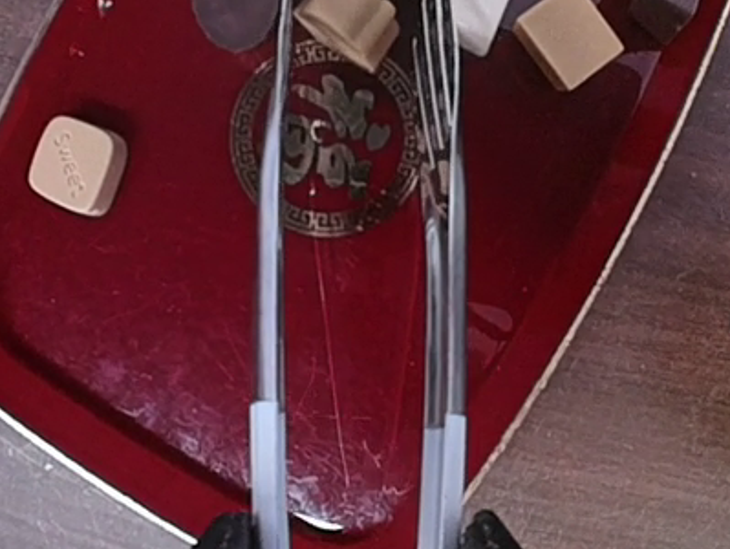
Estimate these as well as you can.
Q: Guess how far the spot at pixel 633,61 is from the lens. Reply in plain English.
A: Seen from the camera, the spot at pixel 633,61 lies at a depth of 164 millimeters.
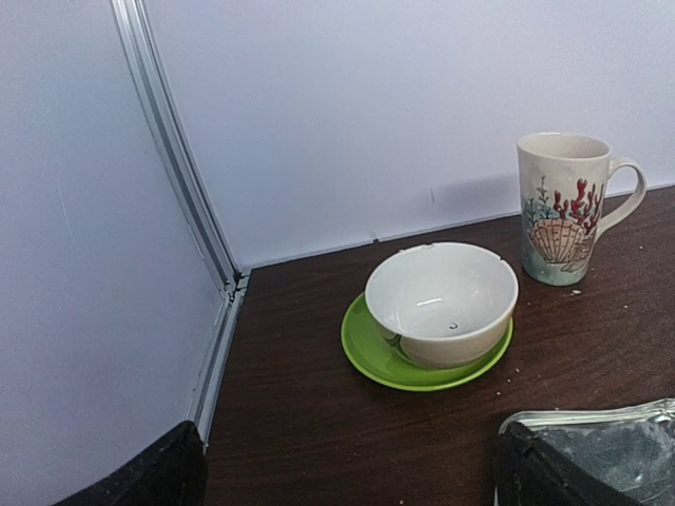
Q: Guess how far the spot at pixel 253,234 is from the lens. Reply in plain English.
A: Seen from the camera, the spot at pixel 253,234 lies at a depth of 493 millimeters.
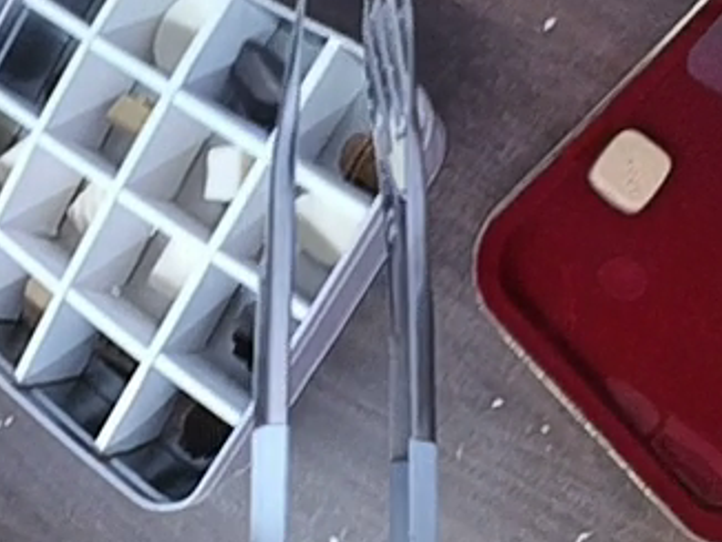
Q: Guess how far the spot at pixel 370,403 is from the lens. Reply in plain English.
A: Seen from the camera, the spot at pixel 370,403 lies at a depth of 301 millimeters.
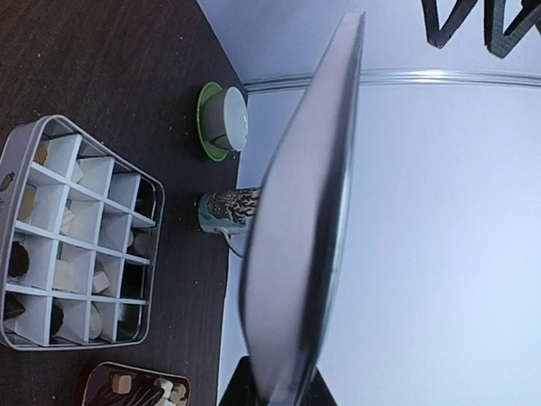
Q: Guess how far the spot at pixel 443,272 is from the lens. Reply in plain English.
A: Seen from the camera, the spot at pixel 443,272 lies at a depth of 603 millimeters.
